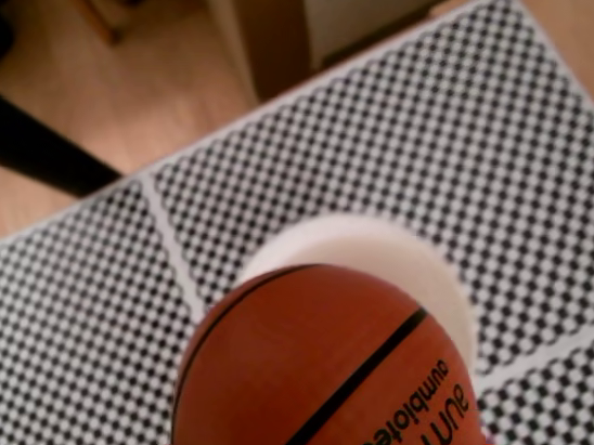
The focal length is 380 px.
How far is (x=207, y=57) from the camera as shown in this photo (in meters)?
0.946

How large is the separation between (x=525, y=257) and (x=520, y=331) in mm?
46

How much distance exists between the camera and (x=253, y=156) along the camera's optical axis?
27.6cm

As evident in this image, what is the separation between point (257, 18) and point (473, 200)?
0.317 meters

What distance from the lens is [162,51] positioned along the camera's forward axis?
37.60 inches

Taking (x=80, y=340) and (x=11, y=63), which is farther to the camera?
(x=11, y=63)

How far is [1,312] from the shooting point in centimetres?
27.2

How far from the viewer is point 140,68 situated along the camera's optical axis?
952 mm

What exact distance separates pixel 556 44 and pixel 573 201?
4.56 inches

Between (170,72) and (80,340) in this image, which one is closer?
(80,340)

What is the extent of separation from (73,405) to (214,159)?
0.659 ft

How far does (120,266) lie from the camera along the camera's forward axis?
27.0 centimetres

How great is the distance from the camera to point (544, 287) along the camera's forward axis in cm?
24.3

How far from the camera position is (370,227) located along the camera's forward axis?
0.519 ft

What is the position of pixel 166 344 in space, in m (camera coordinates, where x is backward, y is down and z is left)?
(-0.258, 0.086, 0.091)

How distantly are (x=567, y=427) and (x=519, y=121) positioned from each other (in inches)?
7.55

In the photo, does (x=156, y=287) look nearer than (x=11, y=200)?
Yes

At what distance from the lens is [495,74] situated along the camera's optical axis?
10.65 inches

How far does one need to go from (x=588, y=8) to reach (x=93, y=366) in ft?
1.441

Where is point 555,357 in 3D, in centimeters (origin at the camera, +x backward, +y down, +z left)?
(-23.3, 8.1, -15.4)

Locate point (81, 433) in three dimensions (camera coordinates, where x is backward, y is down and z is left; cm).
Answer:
(-25.1, 14.6, 14.8)
